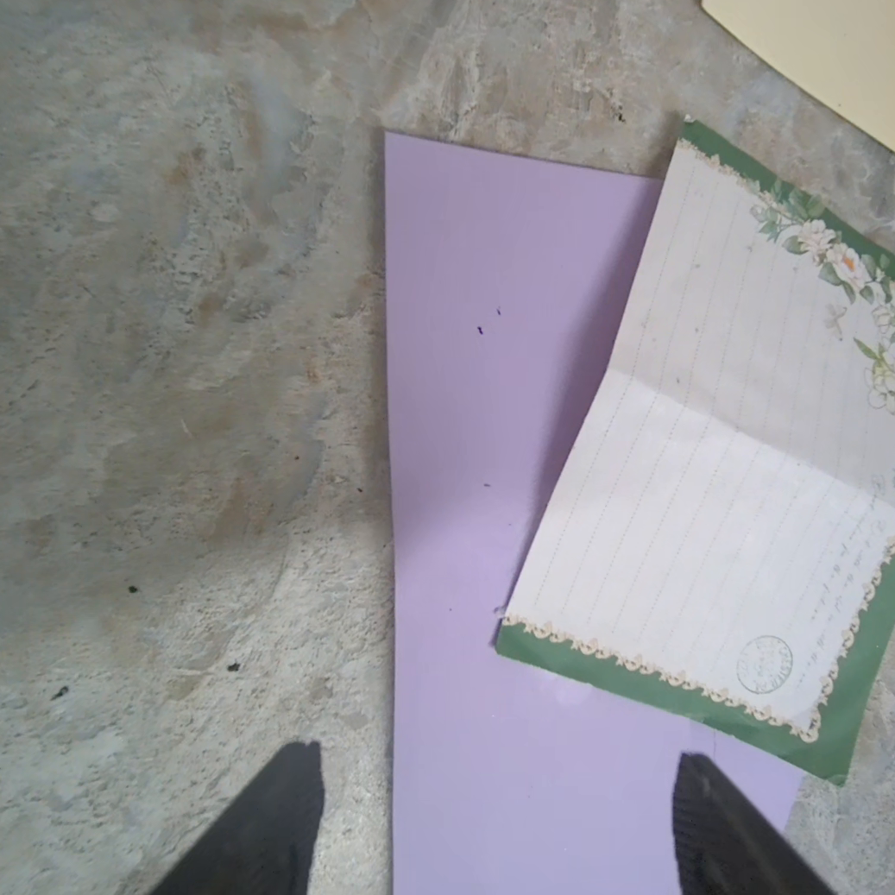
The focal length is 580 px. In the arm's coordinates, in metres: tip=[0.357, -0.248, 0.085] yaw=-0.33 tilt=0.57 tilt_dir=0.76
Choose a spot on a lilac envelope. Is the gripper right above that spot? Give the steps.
Lilac envelope: at (535, 767)
Spot straight below the gripper: (418, 642)
Offset right in the picture ~ 0.035 m
Offset up in the picture ~ -0.037 m
Picture right, in the arm's axes = (cos(yaw), sin(yaw)) = (cos(-0.33), sin(-0.33)) = (0.946, -0.324)
Picture up, in the arm's axes = (-sin(yaw), cos(yaw)) = (0.324, 0.946)
Move = offset right * picture right + offset up * picture up = 0.035 * (0.946, -0.324) + (-0.037) * (0.324, 0.946) = (0.021, -0.046) m
Goal = tip + move = (0.357, -0.248) + (0.021, -0.046) = (0.378, -0.294) m
Distance to move = sqrt(0.021**2 + (-0.046)**2) = 0.051 m
Lined up (within 0.02 m)? 0.051 >= 0.02, so no
